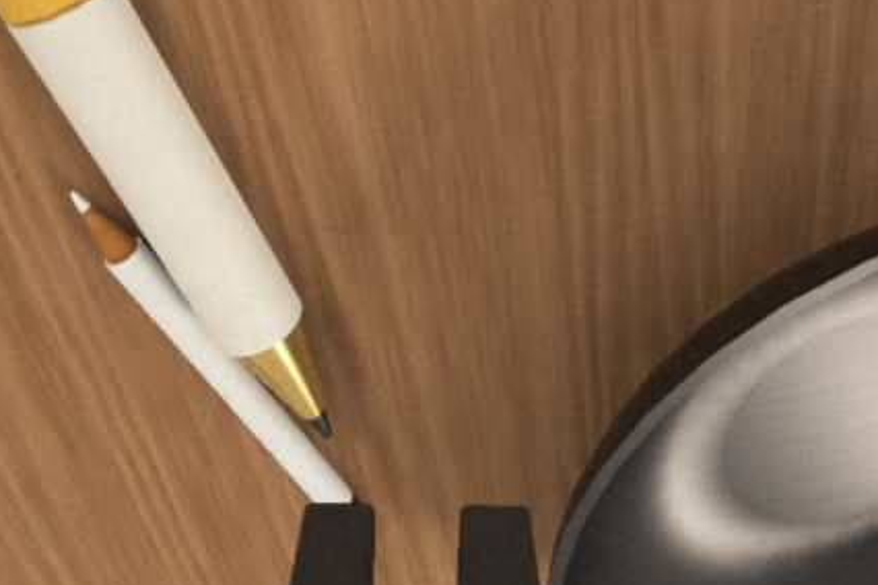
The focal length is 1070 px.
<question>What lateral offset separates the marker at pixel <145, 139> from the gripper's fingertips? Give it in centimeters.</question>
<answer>Left 4 cm</answer>
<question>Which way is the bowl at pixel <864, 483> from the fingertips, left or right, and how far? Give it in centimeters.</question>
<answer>Right 11 cm</answer>
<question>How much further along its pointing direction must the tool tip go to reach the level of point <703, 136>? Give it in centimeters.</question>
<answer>8 cm</answer>
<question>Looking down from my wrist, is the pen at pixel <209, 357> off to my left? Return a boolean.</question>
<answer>True</answer>
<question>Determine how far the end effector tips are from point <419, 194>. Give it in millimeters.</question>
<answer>79 mm</answer>
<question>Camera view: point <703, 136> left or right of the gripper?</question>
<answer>Right</answer>
